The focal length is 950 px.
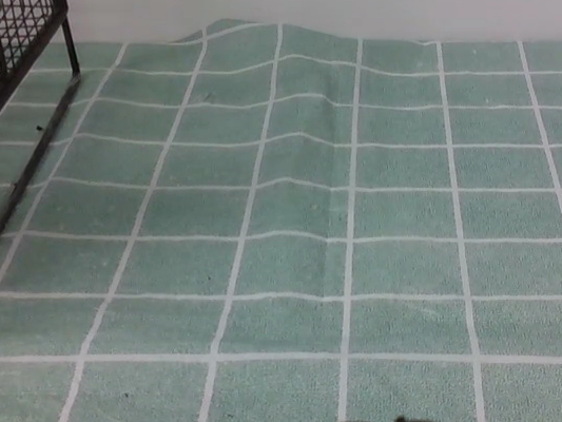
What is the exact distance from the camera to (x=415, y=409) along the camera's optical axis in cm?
32.7

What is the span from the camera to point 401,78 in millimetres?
529

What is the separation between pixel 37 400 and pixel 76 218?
112mm

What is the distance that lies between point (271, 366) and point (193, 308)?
0.153ft

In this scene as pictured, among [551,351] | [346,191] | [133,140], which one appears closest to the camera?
[551,351]

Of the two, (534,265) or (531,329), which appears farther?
(534,265)

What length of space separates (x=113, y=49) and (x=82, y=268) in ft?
0.70

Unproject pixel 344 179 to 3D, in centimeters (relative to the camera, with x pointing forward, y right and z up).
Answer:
(44.9, 3.0, 1.5)

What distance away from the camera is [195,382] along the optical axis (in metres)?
0.35

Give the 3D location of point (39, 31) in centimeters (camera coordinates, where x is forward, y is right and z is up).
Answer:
(50.7, -12.3, 9.2)

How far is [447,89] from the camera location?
1.695 feet

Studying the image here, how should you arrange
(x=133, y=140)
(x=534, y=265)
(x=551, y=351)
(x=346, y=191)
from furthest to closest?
1. (x=133, y=140)
2. (x=346, y=191)
3. (x=534, y=265)
4. (x=551, y=351)

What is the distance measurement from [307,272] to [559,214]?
0.383 ft

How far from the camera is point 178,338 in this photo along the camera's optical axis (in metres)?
0.37

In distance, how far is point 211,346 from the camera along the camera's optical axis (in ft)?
1.19

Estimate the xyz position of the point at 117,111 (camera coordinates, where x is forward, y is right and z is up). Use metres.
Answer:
(0.517, -0.086, 0.053)

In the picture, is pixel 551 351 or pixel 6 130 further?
pixel 6 130

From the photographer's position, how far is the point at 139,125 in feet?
1.66

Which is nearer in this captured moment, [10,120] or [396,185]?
[396,185]

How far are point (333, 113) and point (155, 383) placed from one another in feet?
0.67

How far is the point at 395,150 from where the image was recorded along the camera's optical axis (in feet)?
1.53

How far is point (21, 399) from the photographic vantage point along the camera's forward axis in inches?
13.62

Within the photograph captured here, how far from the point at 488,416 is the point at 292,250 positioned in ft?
0.40
